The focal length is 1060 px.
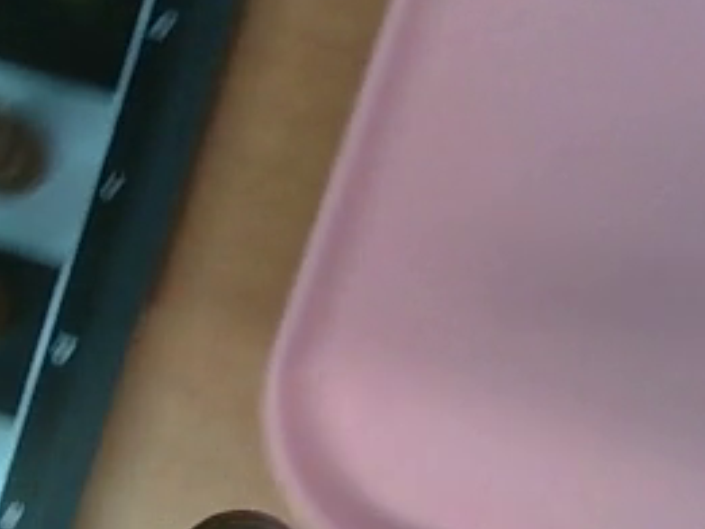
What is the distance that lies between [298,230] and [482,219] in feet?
0.118

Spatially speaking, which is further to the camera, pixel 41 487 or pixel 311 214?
pixel 311 214

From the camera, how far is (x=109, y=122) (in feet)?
0.638

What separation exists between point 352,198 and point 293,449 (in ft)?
0.163

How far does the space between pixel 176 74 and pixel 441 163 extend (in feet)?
0.179

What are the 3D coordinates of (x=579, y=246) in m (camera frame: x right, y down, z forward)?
(0.043, -0.003, 0.211)

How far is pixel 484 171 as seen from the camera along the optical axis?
0.211 m

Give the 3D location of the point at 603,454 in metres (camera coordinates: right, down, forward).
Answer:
(0.047, 0.036, 0.208)

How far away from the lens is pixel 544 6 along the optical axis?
0.699ft

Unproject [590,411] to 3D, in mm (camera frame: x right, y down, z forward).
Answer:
(45, 28, 209)

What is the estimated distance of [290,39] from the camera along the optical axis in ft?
0.701

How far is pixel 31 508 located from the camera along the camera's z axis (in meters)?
0.190

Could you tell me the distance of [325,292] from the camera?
207 mm

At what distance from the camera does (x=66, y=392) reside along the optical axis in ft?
0.627

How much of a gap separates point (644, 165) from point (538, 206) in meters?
0.022

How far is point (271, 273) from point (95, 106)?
48mm

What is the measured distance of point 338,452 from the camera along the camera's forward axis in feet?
0.675

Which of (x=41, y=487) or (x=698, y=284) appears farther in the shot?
(x=698, y=284)

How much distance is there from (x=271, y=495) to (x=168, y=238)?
0.179 ft

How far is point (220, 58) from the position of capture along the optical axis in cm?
21.3
